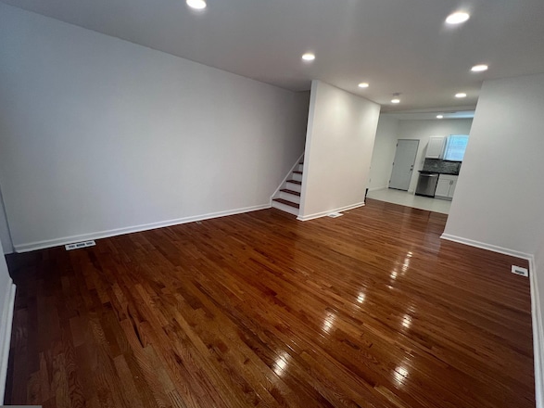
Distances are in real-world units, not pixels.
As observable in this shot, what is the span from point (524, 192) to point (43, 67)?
248 inches

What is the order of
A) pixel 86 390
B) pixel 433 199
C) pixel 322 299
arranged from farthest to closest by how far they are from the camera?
1. pixel 433 199
2. pixel 322 299
3. pixel 86 390

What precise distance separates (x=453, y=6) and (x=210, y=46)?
247cm

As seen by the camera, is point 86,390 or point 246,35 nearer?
point 86,390

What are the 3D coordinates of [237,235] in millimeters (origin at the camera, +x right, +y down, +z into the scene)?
(-545, 506, 3623)

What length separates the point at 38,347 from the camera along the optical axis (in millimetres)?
1497

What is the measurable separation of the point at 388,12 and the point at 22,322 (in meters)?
3.75

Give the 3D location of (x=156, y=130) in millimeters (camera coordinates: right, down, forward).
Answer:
(-1688, -1068, 3328)

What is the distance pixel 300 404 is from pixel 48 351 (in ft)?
5.42

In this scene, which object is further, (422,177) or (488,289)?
(422,177)

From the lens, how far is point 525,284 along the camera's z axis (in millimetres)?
2834

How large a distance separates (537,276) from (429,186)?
6213 millimetres

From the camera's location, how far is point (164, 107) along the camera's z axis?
335 centimetres

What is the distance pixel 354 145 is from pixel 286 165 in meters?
1.60

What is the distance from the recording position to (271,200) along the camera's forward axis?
214 inches

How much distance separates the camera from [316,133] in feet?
14.2

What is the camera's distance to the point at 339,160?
16.6 ft

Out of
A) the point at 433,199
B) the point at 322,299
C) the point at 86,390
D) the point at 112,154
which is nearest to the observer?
the point at 86,390

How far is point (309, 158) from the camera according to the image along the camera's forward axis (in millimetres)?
4372

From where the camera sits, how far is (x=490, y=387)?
1519mm

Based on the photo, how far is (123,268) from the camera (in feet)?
8.11

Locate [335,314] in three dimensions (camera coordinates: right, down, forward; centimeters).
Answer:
(57, 99, 206)

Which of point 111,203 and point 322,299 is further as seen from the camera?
point 111,203
